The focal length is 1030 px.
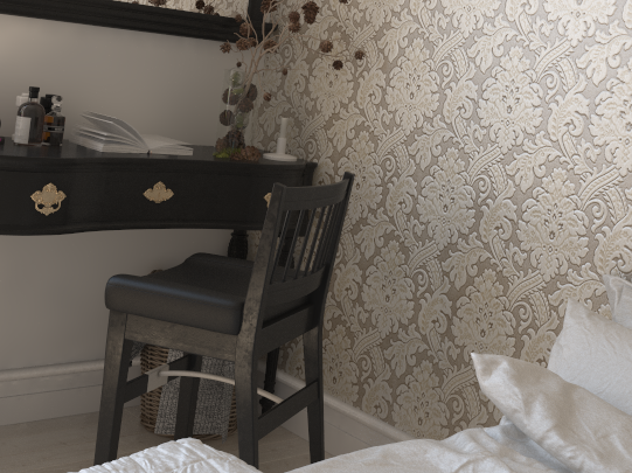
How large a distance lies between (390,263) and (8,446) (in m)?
1.14

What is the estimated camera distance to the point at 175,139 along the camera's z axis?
331 centimetres

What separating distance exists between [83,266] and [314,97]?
2.81ft

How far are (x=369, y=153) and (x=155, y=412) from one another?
0.98 metres

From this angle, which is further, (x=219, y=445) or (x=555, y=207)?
(x=219, y=445)

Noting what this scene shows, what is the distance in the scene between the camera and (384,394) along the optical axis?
3.00m

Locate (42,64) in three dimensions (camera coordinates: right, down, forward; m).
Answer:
(-0.78, -0.49, 3.00)

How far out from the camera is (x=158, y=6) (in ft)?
10.4

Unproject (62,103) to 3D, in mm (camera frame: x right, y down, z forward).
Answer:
(-735, -390, 3059)

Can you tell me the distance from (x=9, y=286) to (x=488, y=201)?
140 centimetres

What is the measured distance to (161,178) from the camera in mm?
2879

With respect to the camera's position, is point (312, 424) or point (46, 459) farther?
point (46, 459)

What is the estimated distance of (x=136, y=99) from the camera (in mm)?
3197

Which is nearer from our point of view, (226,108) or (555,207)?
(555,207)

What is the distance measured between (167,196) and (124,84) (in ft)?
1.55

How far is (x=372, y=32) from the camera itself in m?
3.01

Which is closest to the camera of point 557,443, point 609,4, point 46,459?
point 557,443

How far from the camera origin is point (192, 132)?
3.34 m

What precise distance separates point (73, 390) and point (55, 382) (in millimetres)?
63

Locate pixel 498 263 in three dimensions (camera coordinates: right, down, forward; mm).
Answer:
(464, 70, 2645)

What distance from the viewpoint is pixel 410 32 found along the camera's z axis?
2.88m

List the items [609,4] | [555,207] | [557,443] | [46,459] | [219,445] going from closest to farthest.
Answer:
[557,443], [609,4], [555,207], [46,459], [219,445]

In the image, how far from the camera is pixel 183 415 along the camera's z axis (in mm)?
2894
